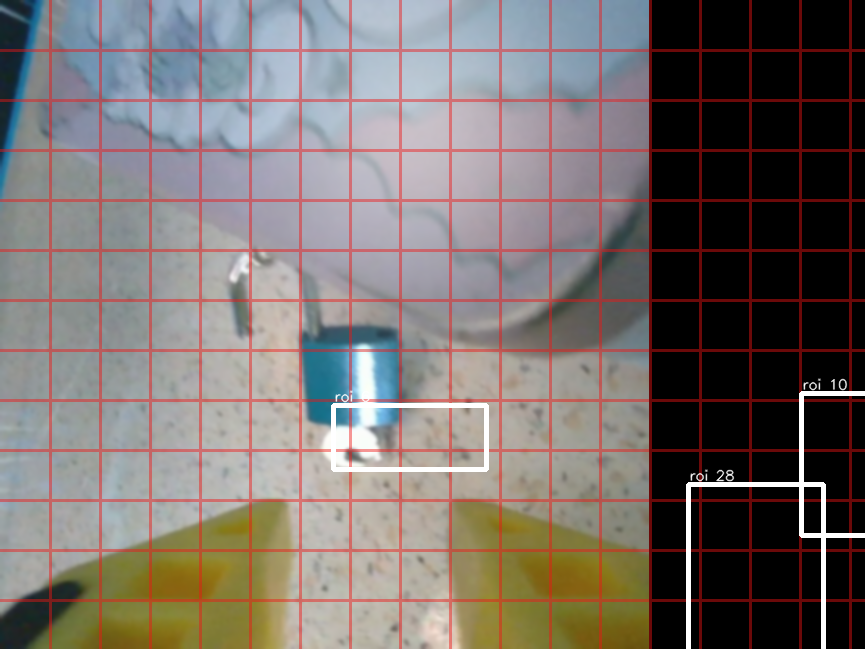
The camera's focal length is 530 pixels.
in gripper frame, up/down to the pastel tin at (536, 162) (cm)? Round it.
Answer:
up by 7 cm
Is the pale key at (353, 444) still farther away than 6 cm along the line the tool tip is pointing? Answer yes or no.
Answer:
no
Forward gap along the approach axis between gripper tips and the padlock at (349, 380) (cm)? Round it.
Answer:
4 cm
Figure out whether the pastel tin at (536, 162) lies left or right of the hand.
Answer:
right
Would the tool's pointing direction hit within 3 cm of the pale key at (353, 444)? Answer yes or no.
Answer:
yes
